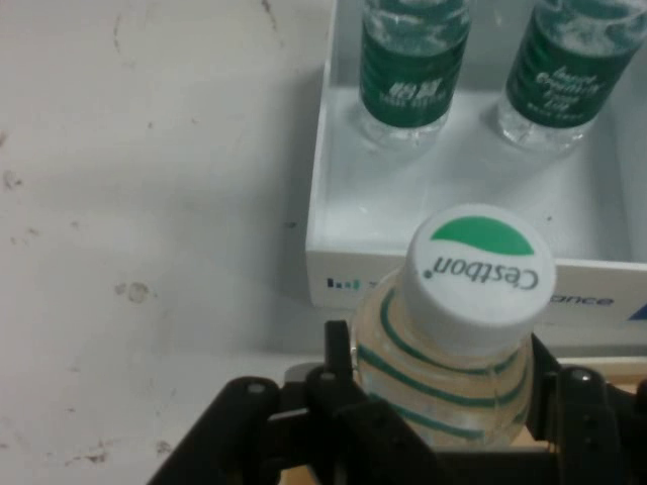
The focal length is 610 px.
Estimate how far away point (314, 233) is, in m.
0.313
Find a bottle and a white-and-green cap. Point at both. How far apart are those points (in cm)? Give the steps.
Bottle: pixel (578, 47), depth: about 32.2 cm
White-and-green cap: pixel (479, 268), depth: about 13.5 cm
Difference in the image plane: about 14.5 cm
Depth difference = 32.2 - 13.5 = 18.7 cm
Straight-line distance = sqrt(difference in the image plane^2 + depth difference^2) = sqrt(14.5^2 + 18.7^2) = 23.7 cm
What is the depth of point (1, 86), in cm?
45.4
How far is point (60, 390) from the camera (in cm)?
35.6
